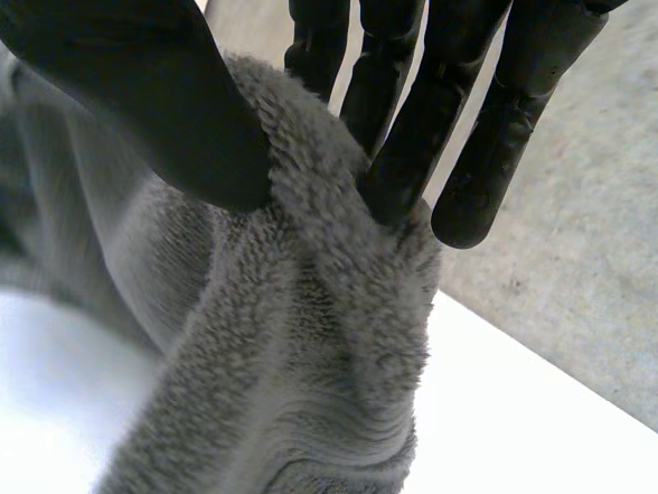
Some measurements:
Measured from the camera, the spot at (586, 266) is 62.6 cm away.
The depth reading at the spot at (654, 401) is 60.9 cm.
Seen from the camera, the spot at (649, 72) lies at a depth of 55.9 cm.
